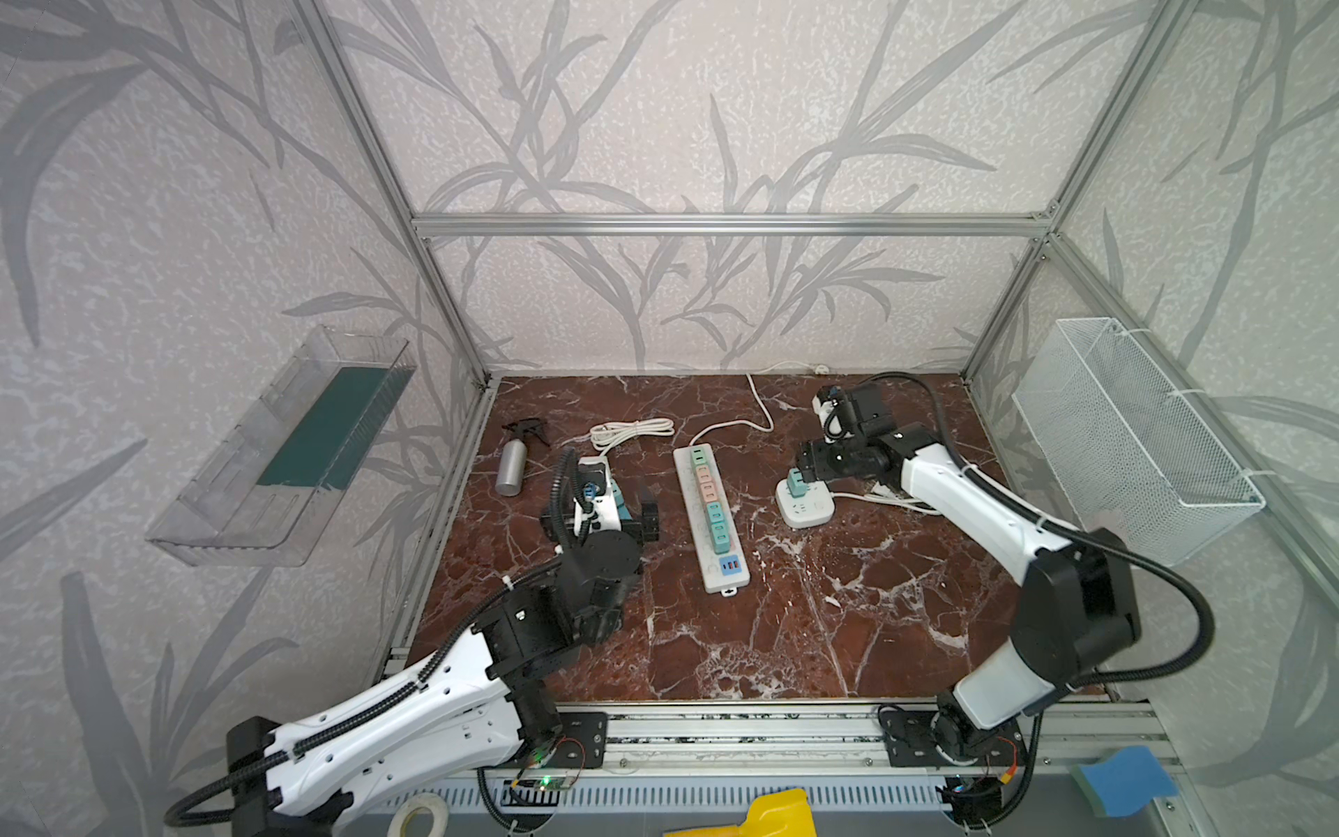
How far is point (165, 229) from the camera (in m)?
0.542
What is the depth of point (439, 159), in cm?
89.6
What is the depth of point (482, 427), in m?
1.166
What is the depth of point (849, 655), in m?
0.839
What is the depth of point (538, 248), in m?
1.029
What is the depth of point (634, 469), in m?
1.081
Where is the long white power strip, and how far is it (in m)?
(723, 574), 0.897 m
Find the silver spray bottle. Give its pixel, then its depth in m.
(510, 476), 1.024 m
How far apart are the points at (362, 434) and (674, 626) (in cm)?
55.4
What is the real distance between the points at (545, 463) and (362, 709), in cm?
66.7
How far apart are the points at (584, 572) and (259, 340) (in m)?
0.560
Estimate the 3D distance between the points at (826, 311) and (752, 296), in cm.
17.9
